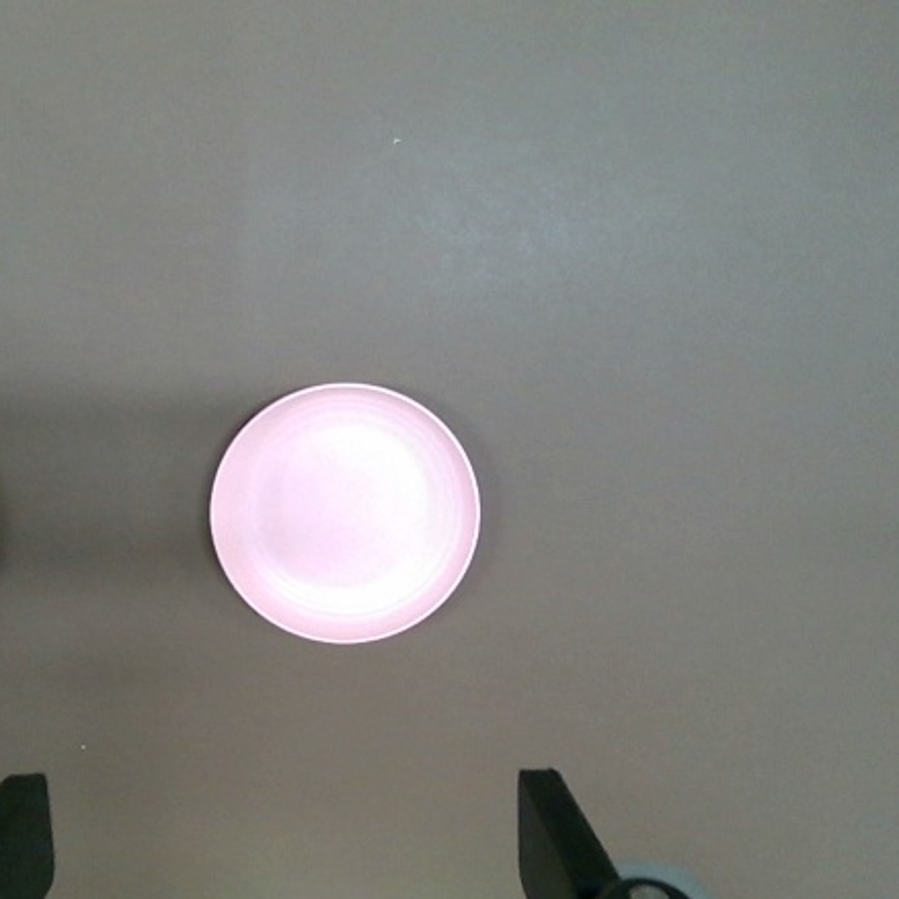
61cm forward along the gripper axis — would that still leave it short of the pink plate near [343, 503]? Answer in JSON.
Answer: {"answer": false}
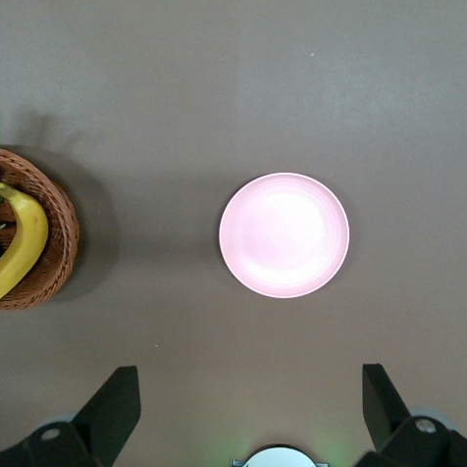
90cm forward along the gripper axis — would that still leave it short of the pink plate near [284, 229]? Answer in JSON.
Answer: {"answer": false}
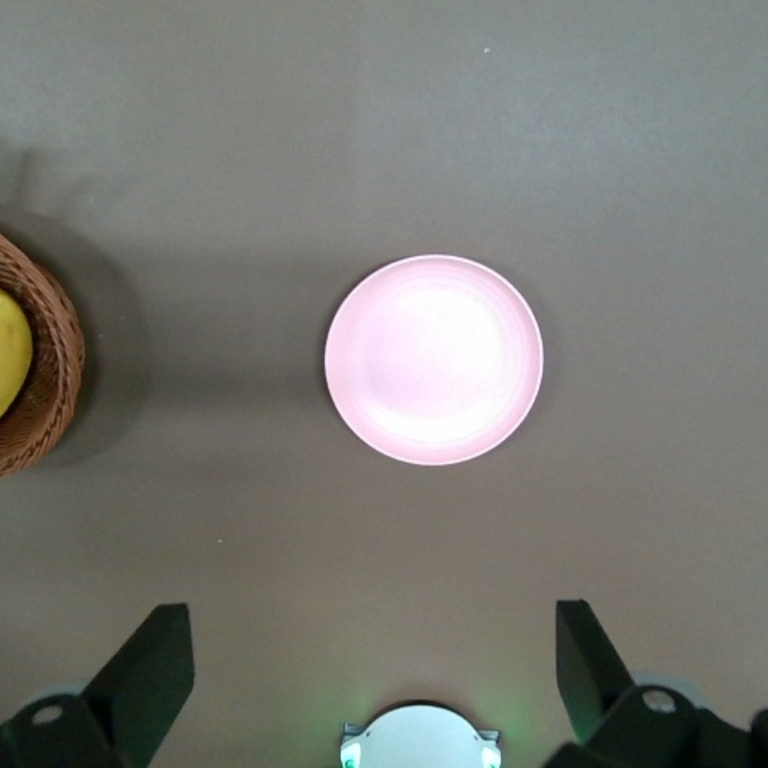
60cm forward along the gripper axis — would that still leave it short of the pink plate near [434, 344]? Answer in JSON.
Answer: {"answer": false}
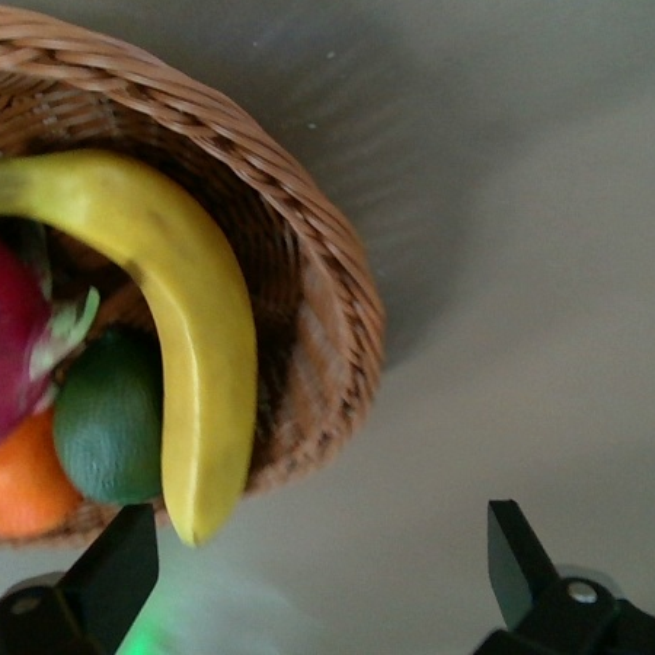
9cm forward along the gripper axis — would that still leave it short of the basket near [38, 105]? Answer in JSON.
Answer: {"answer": false}
